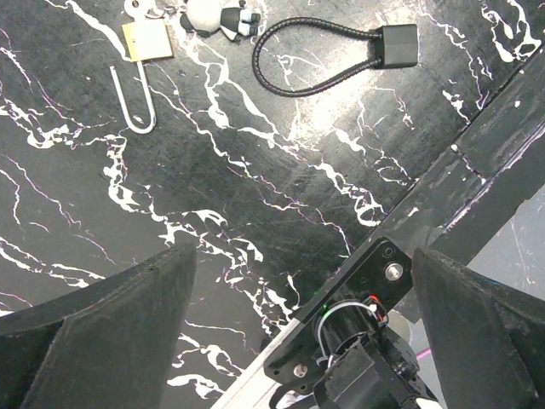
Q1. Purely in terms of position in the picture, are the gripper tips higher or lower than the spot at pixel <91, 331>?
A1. higher

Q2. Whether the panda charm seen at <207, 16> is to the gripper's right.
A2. no

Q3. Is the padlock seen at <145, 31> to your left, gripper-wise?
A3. yes

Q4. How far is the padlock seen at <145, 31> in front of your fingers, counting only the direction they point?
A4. roughly 18.8 centimeters

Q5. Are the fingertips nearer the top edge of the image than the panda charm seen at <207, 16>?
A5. no

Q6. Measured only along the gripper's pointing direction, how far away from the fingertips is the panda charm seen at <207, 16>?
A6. roughly 19.9 centimeters

